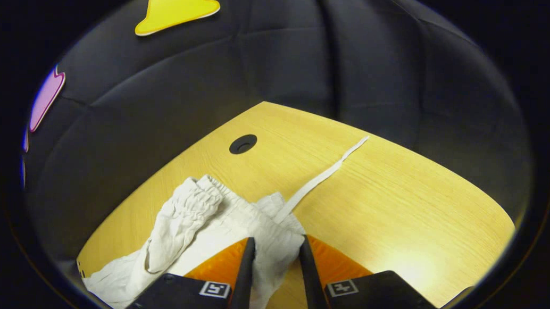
Query: How far into the scene is point (191, 76), counting from the camera (centimetres)? Leave out the unit.
Result: 25.9
Query: How far into the scene is point (320, 125), counting from the camera (centimetres)? Leave out the unit.
Result: 28.6
Query: How far into the scene is point (332, 91), counting from the camera (centimetres)? Leave out the unit.
Result: 50.9
Query: How far into the scene is point (287, 47), counting from the camera (centimetres)? Leave out the unit.
Result: 33.9
Query: How far into the scene is point (190, 230), counting from the camera (centimetres)? Leave out the unit.
Result: 14.4
